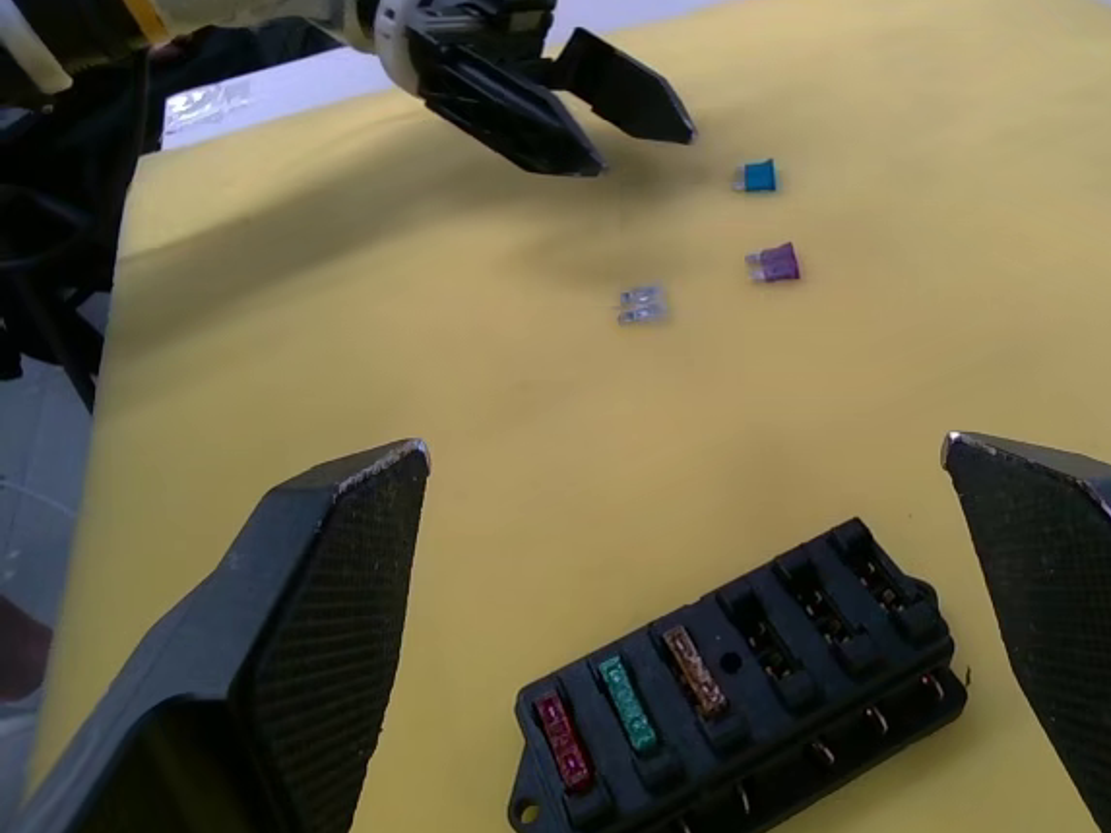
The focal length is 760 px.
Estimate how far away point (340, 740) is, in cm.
7.3
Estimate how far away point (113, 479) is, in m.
0.26
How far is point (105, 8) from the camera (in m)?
0.28
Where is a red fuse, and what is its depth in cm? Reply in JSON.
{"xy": [553, 717], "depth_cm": 15.7}
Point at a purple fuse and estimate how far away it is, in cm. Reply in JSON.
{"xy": [772, 264], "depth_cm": 29.9}
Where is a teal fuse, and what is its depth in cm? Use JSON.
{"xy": [640, 733], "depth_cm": 15.1}
